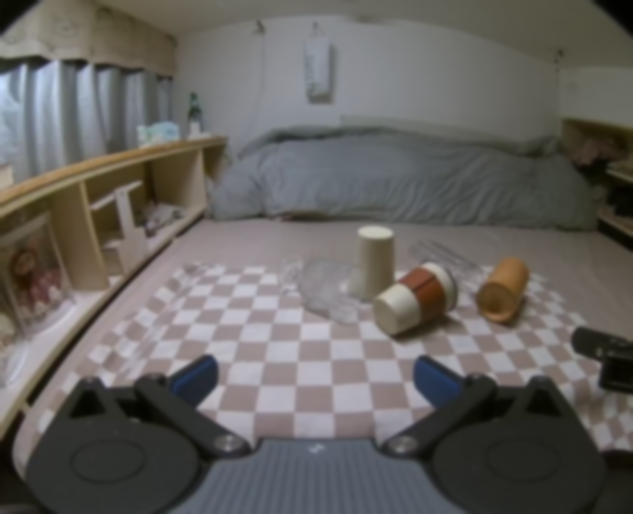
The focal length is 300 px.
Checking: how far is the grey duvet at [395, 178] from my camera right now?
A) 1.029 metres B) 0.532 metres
A
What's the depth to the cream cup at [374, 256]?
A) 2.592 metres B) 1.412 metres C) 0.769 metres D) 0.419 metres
D
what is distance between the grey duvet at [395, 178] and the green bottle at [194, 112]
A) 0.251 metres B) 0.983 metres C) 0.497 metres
B
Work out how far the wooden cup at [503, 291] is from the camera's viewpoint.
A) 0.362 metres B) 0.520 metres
A
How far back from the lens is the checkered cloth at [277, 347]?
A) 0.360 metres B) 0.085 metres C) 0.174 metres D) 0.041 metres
A
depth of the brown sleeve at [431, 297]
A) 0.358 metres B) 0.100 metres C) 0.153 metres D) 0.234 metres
A
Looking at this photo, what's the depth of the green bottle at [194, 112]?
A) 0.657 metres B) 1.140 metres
B
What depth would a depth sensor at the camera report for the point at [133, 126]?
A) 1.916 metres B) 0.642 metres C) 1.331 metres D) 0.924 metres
D
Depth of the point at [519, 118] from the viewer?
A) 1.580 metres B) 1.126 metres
B
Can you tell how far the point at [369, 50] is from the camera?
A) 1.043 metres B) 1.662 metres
A
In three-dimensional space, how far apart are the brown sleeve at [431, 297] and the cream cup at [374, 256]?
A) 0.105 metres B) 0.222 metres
A
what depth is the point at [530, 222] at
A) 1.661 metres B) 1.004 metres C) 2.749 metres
B
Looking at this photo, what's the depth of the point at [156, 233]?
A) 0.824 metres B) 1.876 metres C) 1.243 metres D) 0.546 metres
A
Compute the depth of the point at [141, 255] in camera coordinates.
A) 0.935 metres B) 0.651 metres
B
